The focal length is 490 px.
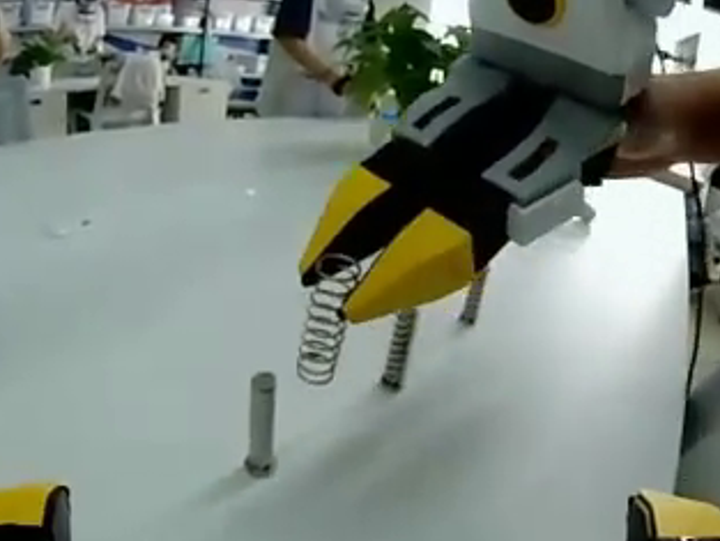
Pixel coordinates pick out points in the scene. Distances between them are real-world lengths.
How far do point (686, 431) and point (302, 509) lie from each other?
1.072 ft

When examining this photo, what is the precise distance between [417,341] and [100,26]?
4.814m

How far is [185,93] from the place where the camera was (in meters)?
2.860

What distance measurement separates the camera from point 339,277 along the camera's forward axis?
17.2 cm

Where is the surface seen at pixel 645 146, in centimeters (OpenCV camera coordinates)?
(13.7, -6.0, 20.1)

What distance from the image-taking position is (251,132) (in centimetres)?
118.1

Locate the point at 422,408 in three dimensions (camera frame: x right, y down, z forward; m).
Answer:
(0.038, 0.085, 0.291)

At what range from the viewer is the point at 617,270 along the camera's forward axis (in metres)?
0.589

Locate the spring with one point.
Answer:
[327,328]

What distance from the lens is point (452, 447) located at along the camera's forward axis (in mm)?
262

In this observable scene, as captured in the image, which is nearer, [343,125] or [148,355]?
[148,355]

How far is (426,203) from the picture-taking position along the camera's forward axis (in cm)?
18.6

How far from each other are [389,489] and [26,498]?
0.182m

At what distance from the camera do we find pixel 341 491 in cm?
22.3

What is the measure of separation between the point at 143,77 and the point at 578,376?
284.4cm

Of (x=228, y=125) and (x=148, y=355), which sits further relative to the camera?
(x=228, y=125)

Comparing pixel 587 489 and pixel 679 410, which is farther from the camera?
pixel 679 410

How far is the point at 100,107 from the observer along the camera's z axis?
8.084ft
